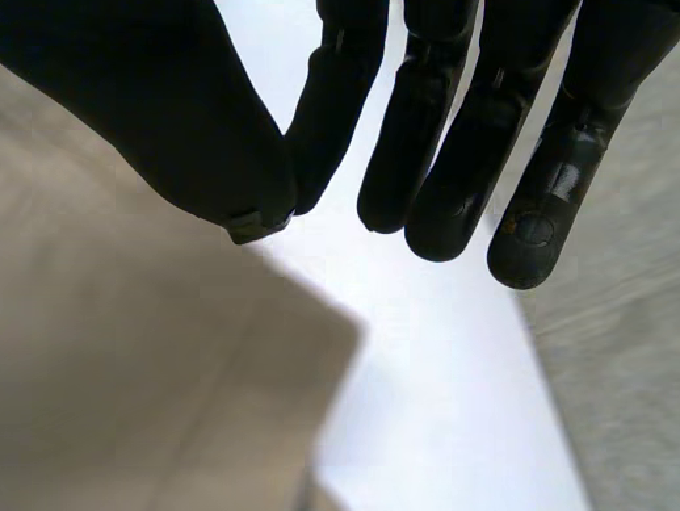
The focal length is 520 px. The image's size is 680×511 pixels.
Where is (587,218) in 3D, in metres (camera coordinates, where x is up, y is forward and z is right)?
(0.040, 0.551, 0.269)

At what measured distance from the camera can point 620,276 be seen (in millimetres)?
511

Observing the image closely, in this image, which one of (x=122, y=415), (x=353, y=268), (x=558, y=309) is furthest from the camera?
(x=558, y=309)

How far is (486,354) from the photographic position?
443mm

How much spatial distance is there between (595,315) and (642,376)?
7.3 centimetres

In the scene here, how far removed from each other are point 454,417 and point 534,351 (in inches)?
9.46

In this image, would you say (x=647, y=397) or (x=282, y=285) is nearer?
(x=282, y=285)

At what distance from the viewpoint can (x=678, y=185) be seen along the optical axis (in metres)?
0.50

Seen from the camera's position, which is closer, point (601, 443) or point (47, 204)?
point (47, 204)

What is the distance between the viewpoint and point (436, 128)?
13.6 cm

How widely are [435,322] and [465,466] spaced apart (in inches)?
4.23

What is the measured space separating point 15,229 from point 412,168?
0.14 m

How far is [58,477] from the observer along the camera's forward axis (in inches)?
6.29

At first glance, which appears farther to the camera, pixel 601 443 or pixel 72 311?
pixel 601 443

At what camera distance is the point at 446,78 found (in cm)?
13.3

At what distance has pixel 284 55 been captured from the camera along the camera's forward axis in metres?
0.41

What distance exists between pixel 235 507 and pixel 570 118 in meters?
0.18

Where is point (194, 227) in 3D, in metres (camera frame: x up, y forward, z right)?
(0.013, 0.249, -0.068)

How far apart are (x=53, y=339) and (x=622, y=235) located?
1.710ft

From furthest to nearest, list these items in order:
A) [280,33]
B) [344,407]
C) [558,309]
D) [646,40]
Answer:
[558,309], [280,33], [344,407], [646,40]

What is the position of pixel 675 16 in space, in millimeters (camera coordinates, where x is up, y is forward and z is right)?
(43, 91, 60)

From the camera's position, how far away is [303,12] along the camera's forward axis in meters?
0.48

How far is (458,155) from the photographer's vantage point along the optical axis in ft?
0.41
